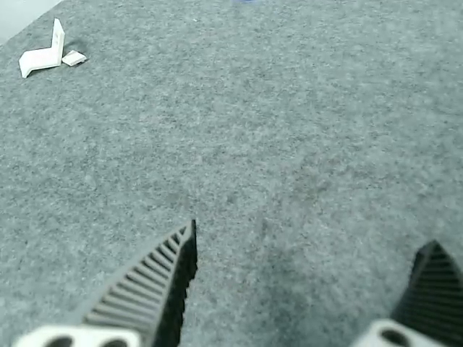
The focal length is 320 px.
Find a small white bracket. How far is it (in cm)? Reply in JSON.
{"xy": [40, 58], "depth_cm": 32.8}
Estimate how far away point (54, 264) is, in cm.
20.1
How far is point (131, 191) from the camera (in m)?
0.228
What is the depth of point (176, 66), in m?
0.307
